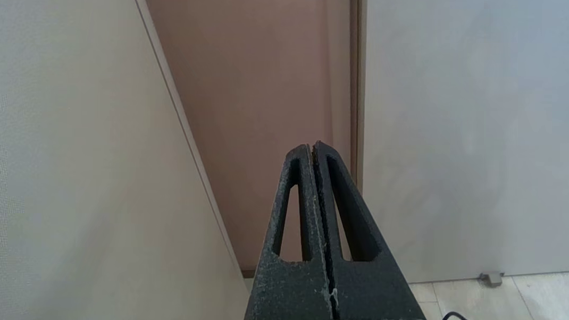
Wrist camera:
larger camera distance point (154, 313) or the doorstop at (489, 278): doorstop at (489, 278)
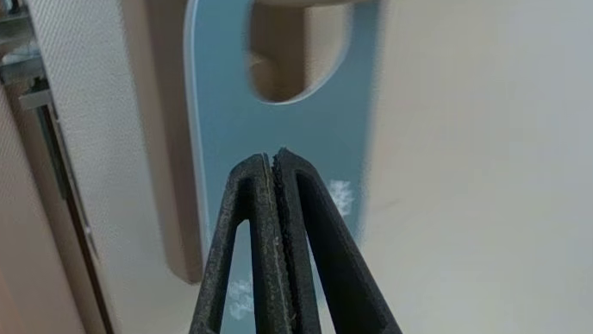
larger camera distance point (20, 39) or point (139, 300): point (139, 300)
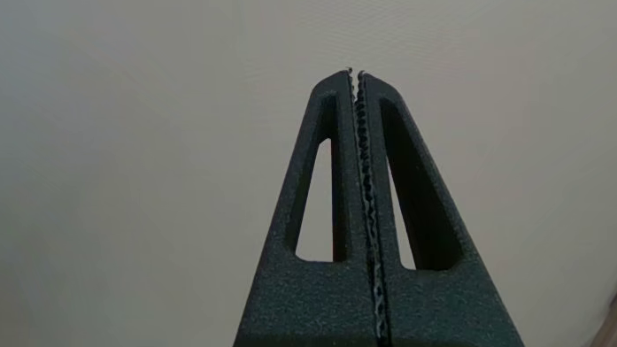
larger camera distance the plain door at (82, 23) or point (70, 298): point (70, 298)
